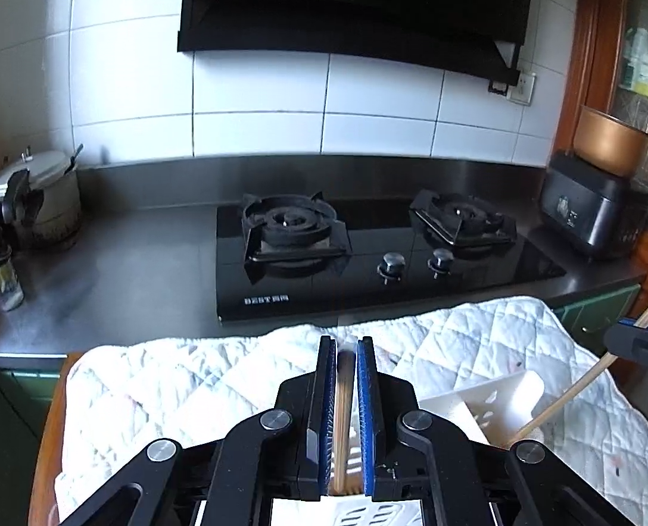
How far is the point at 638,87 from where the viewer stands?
73.5cm

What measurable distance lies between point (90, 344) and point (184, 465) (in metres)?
0.51

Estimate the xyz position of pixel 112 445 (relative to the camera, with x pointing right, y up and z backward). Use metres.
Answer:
(-0.229, -0.195, -0.311)

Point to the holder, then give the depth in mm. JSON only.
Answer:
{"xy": [498, 400], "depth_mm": 268}

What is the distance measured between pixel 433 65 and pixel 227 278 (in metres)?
0.70

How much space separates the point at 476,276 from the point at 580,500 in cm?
69.1

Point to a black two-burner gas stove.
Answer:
[379, 250]

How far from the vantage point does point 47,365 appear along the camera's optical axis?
1.395ft

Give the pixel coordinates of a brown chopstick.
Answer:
[342,424]

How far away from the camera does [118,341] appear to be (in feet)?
1.55

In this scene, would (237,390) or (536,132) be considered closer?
(237,390)

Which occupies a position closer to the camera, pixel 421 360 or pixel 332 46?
pixel 421 360

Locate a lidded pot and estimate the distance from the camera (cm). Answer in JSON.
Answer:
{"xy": [46, 191], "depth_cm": 58.9}

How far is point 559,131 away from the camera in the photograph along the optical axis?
41.21 inches

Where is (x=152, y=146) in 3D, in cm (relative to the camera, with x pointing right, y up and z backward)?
(-42.8, 28.6, -80.9)

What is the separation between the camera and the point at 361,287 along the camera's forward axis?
637mm

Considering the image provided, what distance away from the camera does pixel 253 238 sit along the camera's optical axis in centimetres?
67.7

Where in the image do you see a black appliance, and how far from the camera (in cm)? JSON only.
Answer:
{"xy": [594, 215], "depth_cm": 73.6}

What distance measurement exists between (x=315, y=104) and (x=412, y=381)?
70.6 cm

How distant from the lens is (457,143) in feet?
3.31

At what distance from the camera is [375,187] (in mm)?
989

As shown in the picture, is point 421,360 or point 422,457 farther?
point 421,360
